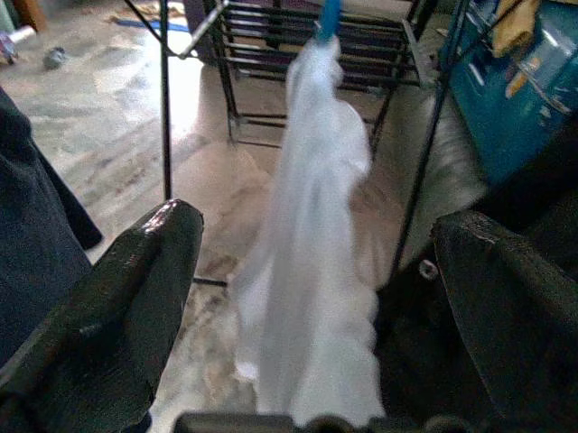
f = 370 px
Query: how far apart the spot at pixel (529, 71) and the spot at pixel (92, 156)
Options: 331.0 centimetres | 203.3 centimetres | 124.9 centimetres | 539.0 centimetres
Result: 124.9 centimetres
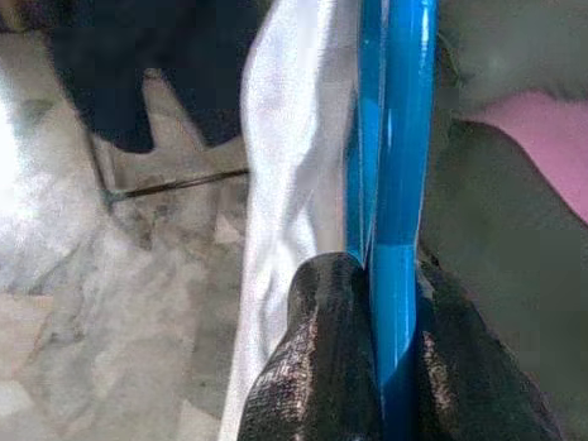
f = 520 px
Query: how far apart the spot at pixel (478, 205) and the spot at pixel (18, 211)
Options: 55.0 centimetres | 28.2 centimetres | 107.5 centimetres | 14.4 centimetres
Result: 107.5 centimetres
